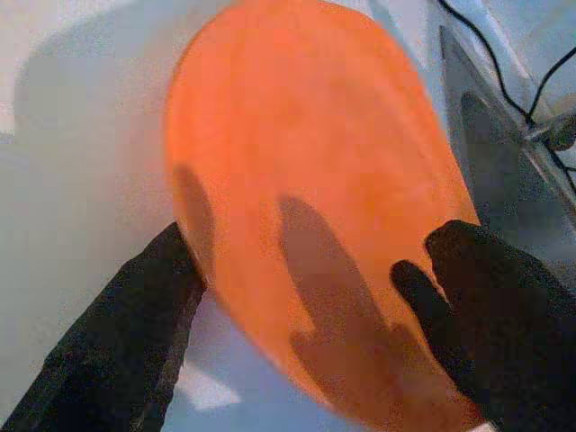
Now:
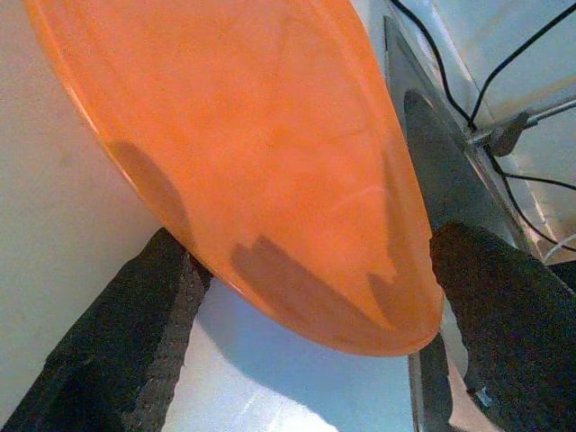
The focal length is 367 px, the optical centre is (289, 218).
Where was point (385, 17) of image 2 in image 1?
[441, 27]
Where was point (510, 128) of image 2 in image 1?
[569, 123]
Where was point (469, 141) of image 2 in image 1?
[527, 137]
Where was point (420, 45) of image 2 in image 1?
[475, 48]
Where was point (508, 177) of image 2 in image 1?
[570, 171]
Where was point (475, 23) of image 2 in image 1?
[531, 23]
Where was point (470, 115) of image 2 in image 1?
[527, 111]
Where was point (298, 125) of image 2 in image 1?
[379, 132]
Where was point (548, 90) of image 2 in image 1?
out of view
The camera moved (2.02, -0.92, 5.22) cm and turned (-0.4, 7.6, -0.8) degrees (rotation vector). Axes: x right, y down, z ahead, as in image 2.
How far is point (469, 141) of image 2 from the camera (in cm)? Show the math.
In image 1: (527, 137)
Lens distortion: small
Corrected for the turn = (527, 137) rotated by (0.4, -7.6, 0.8) degrees = (464, 143)
Disparity in x = 464 - 469 = -5 px, too small to triangulate
Depth by eye: about 52.1 cm
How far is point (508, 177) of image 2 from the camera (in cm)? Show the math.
In image 1: (570, 171)
Lens distortion: small
Corrected for the turn = (570, 171) rotated by (0.4, -7.6, 0.8) degrees = (500, 176)
Disparity in x = 500 - 508 = -8 px, too small to triangulate
Depth by eye: about 66.2 cm
